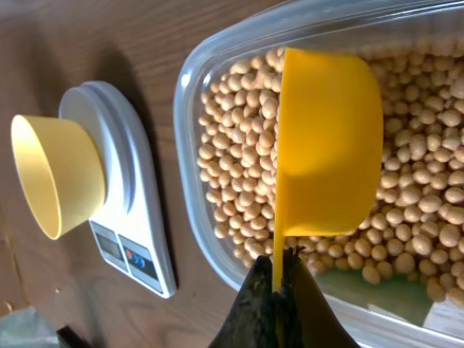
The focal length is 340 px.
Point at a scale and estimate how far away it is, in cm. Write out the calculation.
Location: (126, 223)
Edge pixels: (90, 82), (148, 289)
Size in pixels = sqrt((148 - 90)**2 + (289 - 82)**2) = 215 px
True size ~ 22.1 cm
Distance = focal length * true size / size in pixels = 340 * 22.1 / 215 = 34.9 cm
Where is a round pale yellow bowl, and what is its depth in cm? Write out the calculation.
Location: (57, 163)
Edge pixels: (44, 117), (76, 225)
Size in pixels = sqrt((76 - 44)**2 + (225 - 117)**2) = 113 px
True size ~ 10.1 cm
Distance = focal length * true size / size in pixels = 340 * 10.1 / 113 = 30.4 cm
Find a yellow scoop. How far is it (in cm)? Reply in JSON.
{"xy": [330, 142], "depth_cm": 9.6}
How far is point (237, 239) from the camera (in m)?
0.165
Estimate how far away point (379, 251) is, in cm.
13.6
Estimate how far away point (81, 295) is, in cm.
60.6
